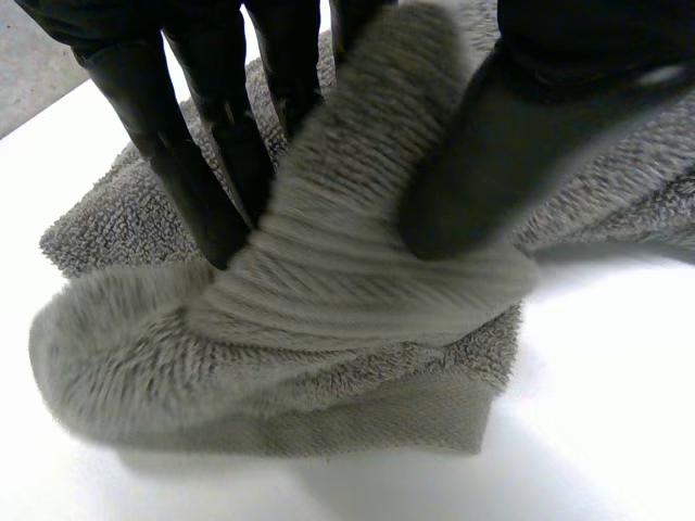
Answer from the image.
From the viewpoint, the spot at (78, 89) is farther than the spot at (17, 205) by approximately 5.8 inches.
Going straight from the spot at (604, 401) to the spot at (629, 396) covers 0.5 inches.
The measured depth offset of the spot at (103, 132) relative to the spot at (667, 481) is 10.7 inches.
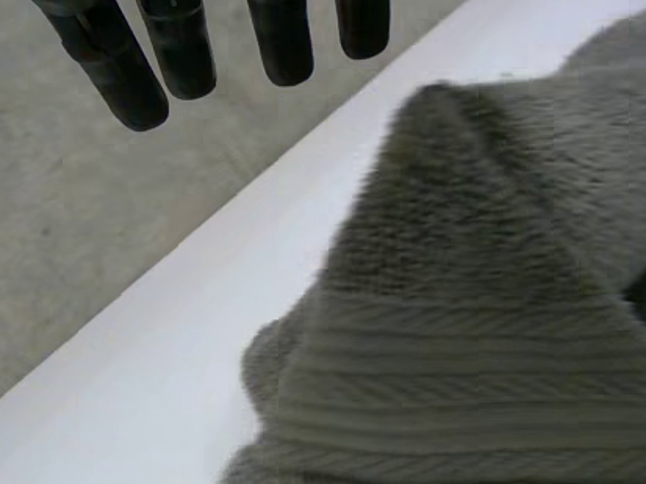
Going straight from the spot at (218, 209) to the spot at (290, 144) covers 4.6 inches.
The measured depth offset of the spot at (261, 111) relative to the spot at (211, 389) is 11.1 inches.
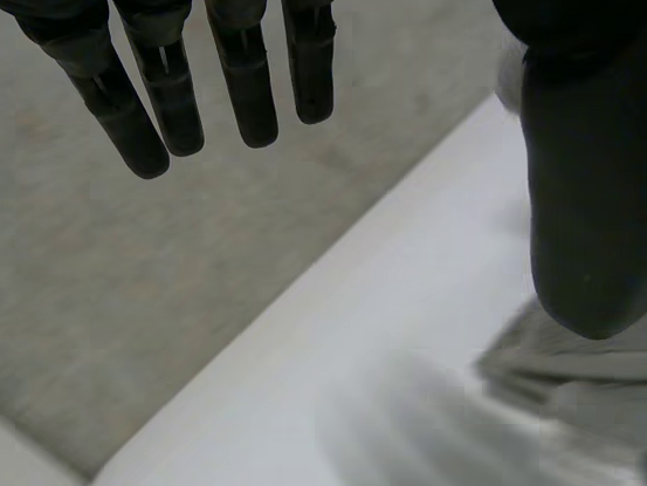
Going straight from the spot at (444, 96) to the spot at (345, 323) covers 17.8 inches.
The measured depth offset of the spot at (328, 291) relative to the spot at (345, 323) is 3.7 inches.
